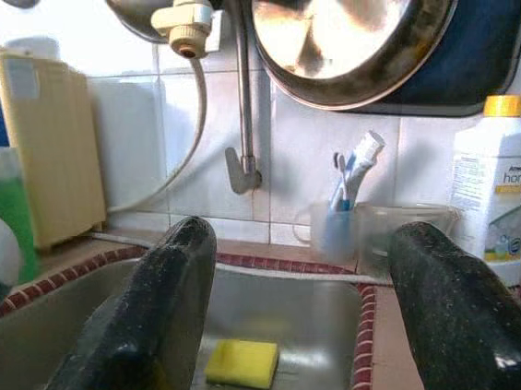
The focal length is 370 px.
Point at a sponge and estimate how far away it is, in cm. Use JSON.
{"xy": [242, 363], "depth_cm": 53.3}
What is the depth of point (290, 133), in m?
0.574
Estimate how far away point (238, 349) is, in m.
0.555
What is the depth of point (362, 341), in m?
0.361
